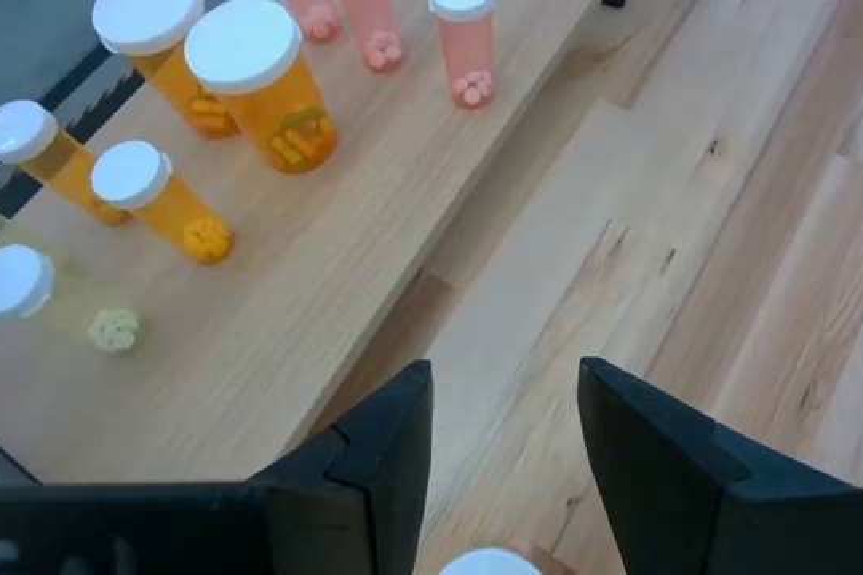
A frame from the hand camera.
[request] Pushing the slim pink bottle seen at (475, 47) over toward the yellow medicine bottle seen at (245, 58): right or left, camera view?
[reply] left
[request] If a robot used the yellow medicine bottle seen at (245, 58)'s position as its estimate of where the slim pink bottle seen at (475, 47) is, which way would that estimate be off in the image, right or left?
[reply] left
